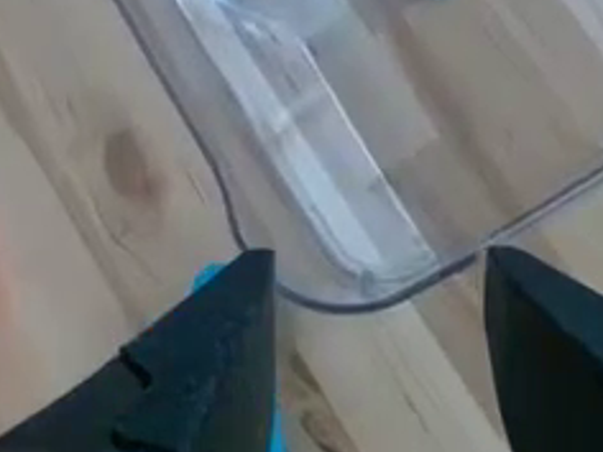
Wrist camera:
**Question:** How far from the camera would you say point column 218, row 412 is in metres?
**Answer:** 0.068 meters

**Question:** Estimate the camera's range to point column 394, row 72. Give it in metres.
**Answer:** 0.317 meters

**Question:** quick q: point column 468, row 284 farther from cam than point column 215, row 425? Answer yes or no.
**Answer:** yes

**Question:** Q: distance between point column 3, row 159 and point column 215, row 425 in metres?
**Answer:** 0.299 meters

